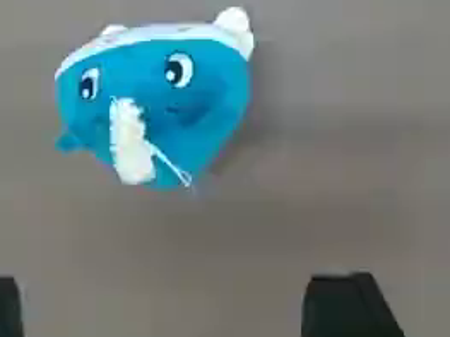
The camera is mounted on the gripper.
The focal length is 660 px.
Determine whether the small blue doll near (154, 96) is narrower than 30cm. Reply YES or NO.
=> YES.
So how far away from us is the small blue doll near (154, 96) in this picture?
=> Roughly 16.6in.
